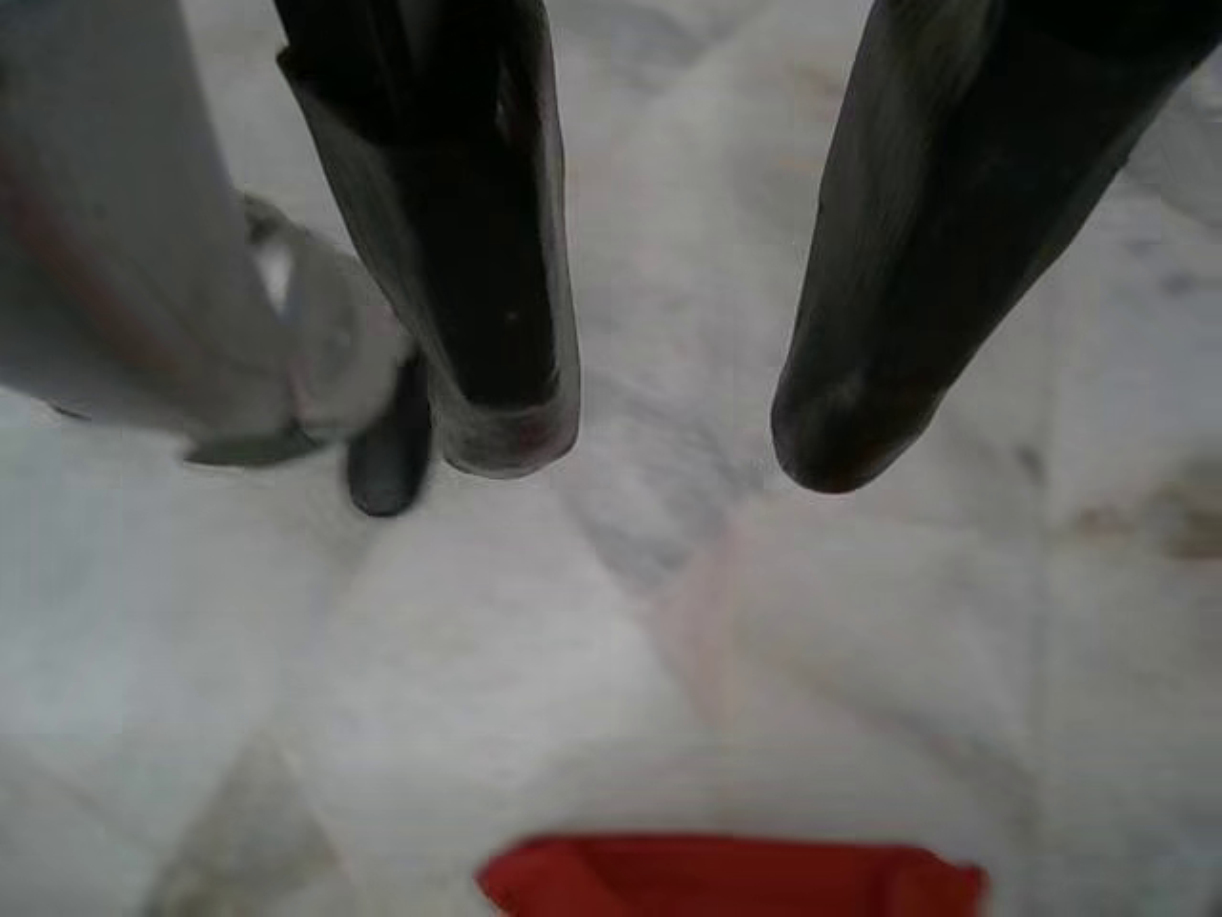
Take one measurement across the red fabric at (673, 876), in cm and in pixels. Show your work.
True size ≈ 39.2 cm
Opposite edges: (480, 876), (984, 876)
Apparent size = 984 - 480 = 504 px
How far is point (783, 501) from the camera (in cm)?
61.3
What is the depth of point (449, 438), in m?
0.086
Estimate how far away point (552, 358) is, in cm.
7.2
